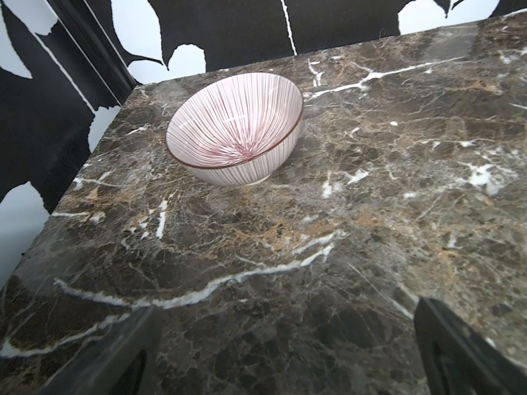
The remaining forward travel before the fingers are even with the pink ribbed bowl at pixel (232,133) is 18.3 centimetres.
To grasp the pink ribbed bowl, the jaws have to slide left.
